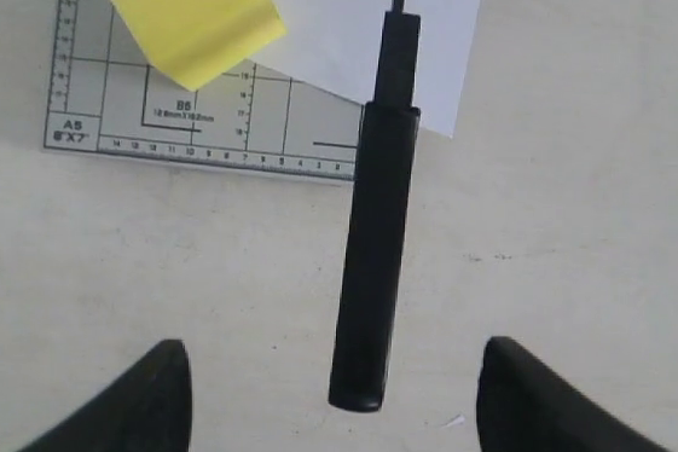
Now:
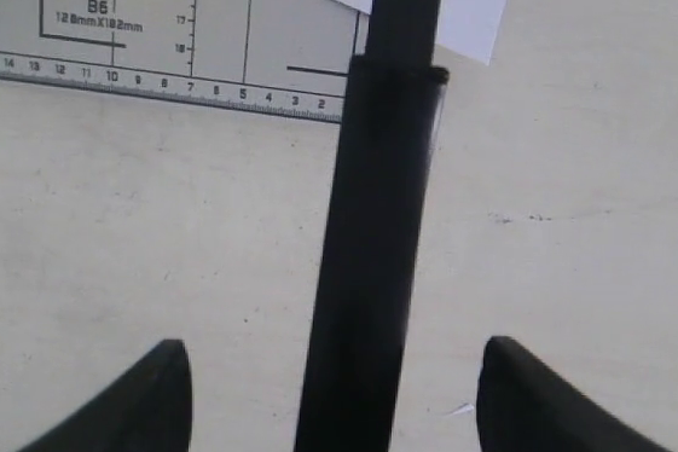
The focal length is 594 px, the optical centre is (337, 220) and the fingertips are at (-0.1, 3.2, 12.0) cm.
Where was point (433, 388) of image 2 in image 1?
[429, 402]
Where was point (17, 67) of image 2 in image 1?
[122, 146]
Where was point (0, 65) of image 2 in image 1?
[110, 145]
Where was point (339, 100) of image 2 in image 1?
[350, 165]
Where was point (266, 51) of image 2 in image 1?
[299, 132]
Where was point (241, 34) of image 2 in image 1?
[281, 122]
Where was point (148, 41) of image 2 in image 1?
[217, 128]
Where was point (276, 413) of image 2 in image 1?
[298, 431]
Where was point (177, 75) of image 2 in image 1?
[236, 150]
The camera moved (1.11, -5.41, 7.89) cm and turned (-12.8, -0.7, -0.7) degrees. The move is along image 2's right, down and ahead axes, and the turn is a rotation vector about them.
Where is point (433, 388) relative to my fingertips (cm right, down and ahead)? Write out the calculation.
Same point in image 1: (429, 402)
Lens distortion: small
Corrected for the turn = (429, 402) rotated by (12.8, 0.7, 0.7) degrees = (431, 265)
Parallax in y = 265 - 388 = -123 px
Pixels from centre = 265 - 220 = 45 px
Depth = (focal length * move down - pixels from centre * move ahead) / parallax = (594 * (-5.41) - 45 * 7.89) / (-123) = (-3213.54 - 355.05) / (-123) = -3568.59 / (-123) = 29.0 cm
Right of the camera = (x - centre x) * depth / focal length = (433 - 337) * 29.0 / 594 = 4.7 cm
Down from the camera = (y - centre y) * depth / focal length = (388 - 220) * 29.0 / 594 = 8.2 cm
Offset = (right, down, depth) - fingertips = (4.7, 8.2, 29.0) - (-0.1, 3.2, 12.0) = (4.8, 5.0, 17.0) cm
Would the fingertips close on that exact spot? no
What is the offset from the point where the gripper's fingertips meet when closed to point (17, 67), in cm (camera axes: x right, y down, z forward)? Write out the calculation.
Same point in image 1: (122, 146)
Lens distortion: small
Corrected for the turn = (122, 146) rotated by (12.8, 0.7, 0.7) degrees = (120, 3)
Parallax in x = 120 - 17 = 103 px
Pixels from centre = 120 - 337 = -217 px
Depth = (focal length * move right - pixels from centre * move ahead) / parallax = (594 * 1.11 - (-217) * 7.89) / 103 = (659.34 - (-1712.13)) / 103 = 2371.47 / 103 = 23.0 cm
Right of the camera ~ -12.2 cm
Down from the camera ~ -5.9 cm
Offset = (right, down, depth) - fingertips = (-12.2, -5.9, 23.0) - (-0.1, 3.2, 12.0) = (-12.1, -9.1, 11.0) cm
Would the fingertips close on that exact spot? no
